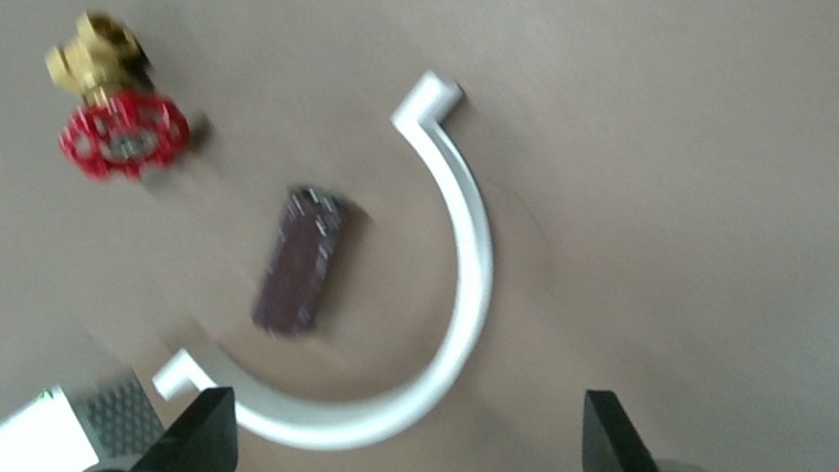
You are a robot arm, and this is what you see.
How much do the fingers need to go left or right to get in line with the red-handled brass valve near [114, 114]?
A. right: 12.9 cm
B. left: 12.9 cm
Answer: B. left: 12.9 cm
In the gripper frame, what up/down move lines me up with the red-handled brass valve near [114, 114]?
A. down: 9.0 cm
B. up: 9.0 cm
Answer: B. up: 9.0 cm
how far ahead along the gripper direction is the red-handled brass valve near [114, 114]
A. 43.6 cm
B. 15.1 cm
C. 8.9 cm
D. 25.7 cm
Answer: C. 8.9 cm
